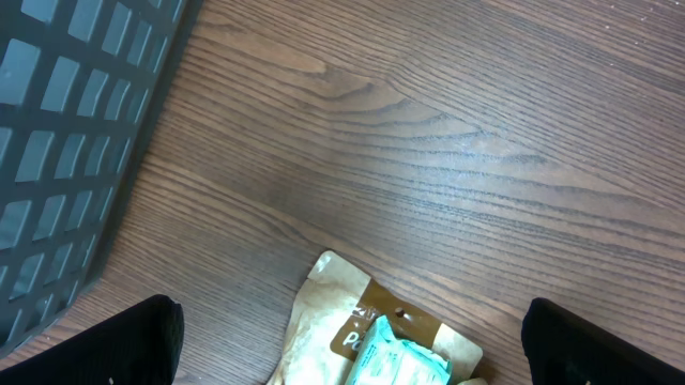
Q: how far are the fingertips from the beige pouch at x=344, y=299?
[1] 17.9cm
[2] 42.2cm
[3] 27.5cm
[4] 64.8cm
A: [1] 17.9cm
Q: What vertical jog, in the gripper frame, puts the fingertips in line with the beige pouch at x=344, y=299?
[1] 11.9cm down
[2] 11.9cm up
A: [1] 11.9cm down
